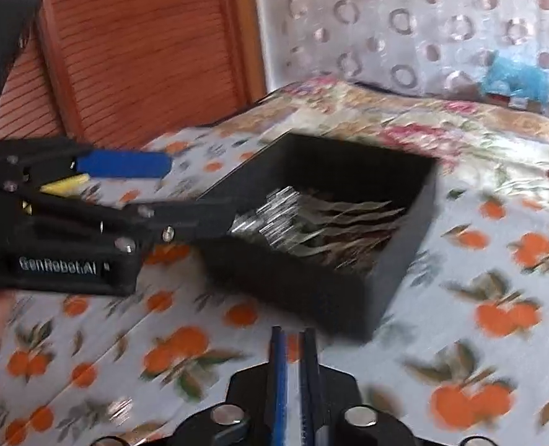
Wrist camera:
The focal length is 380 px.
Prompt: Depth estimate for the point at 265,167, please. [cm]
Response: about 29.0 cm

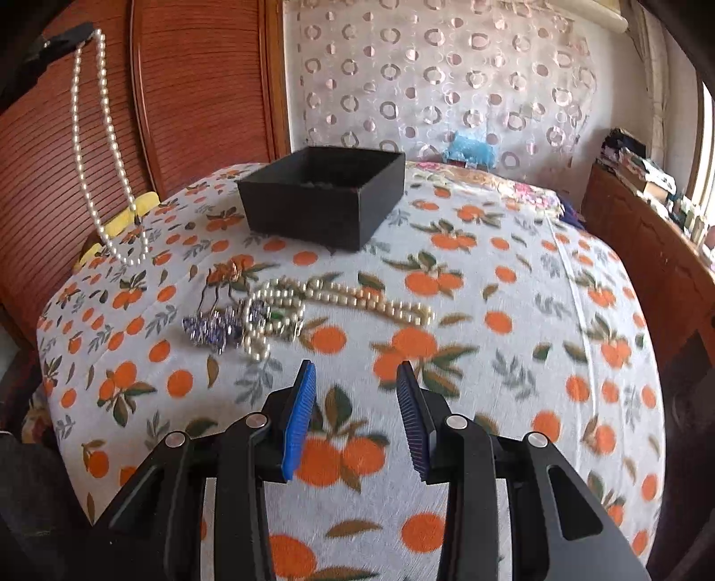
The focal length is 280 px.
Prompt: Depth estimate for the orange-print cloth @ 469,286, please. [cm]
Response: about 19.8 cm

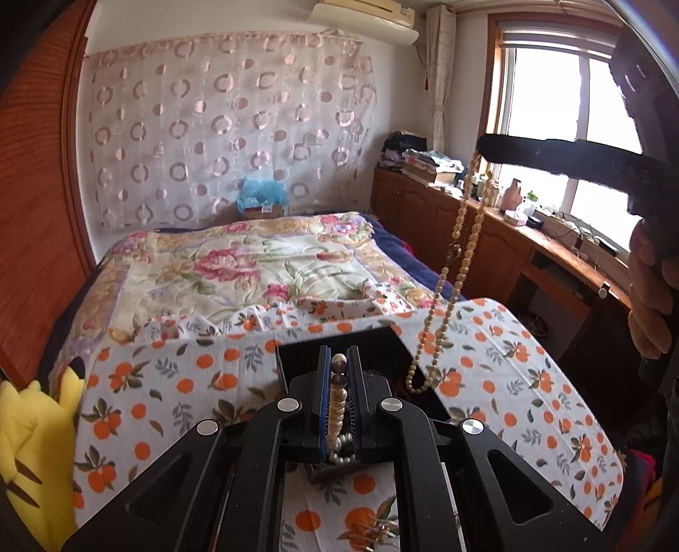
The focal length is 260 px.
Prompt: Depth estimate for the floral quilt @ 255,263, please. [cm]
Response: about 101.2 cm

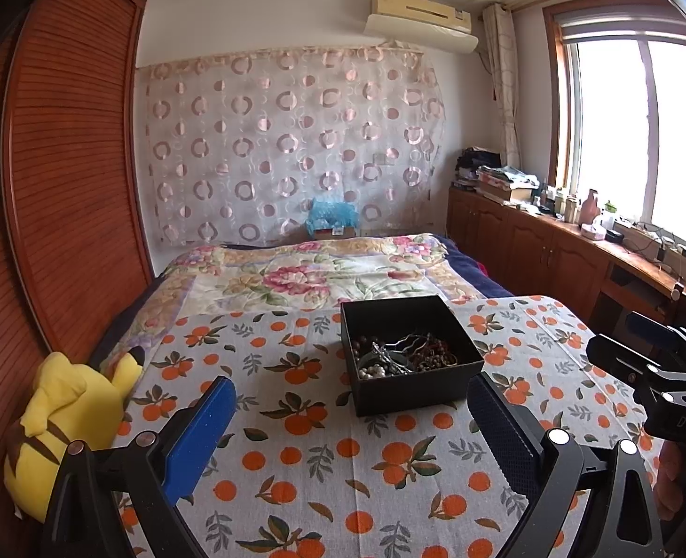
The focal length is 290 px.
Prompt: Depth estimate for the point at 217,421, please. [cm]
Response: about 9.0 cm

